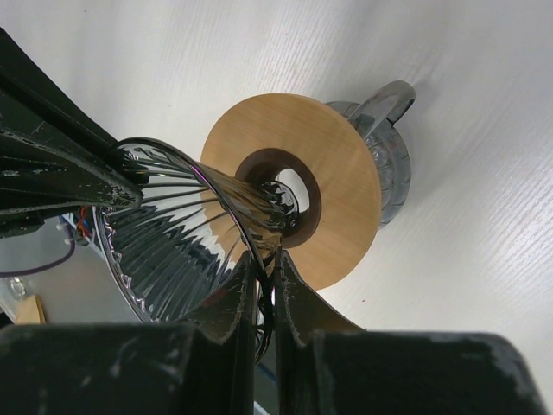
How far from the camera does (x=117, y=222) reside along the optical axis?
0.17 metres

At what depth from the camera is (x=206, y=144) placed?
0.22 metres

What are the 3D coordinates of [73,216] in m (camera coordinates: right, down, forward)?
(-0.324, 0.010, 0.534)

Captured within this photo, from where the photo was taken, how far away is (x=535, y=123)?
0.691ft

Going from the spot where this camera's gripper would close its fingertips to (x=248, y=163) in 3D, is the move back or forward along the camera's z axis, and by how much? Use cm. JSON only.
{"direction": "forward", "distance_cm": 5.5}

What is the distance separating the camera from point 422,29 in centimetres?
22.7

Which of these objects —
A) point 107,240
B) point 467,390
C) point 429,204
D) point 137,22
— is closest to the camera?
point 467,390

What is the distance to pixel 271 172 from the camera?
20.2 centimetres

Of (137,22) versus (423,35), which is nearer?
(423,35)

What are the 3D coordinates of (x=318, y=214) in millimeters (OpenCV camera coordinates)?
(23, 3, 189)

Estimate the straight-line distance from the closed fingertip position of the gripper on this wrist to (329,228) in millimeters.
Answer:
52

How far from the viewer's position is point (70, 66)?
43.7 centimetres

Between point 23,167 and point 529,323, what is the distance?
1.053 feet

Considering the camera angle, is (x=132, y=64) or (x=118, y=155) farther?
(x=132, y=64)

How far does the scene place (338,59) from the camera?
0.26 meters

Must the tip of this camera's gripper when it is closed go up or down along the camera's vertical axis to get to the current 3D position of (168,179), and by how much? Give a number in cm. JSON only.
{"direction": "up", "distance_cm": 3.5}

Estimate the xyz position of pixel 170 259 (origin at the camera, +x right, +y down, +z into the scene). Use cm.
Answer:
(-5.8, 2.7, 18.7)

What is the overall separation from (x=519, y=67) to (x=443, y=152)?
0.217ft

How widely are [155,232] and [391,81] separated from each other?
19.5cm

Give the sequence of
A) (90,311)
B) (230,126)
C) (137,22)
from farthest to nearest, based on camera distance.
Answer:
(90,311) → (137,22) → (230,126)

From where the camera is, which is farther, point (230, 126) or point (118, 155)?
point (230, 126)

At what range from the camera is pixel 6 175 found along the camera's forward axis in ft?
0.42

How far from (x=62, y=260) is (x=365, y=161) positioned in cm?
61.6

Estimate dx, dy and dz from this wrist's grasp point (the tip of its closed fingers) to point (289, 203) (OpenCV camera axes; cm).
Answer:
(1.1, -2.4, 5.3)

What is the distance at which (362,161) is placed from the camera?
0.552 feet

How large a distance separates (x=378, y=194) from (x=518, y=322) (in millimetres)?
176

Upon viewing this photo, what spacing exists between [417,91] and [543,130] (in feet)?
0.26
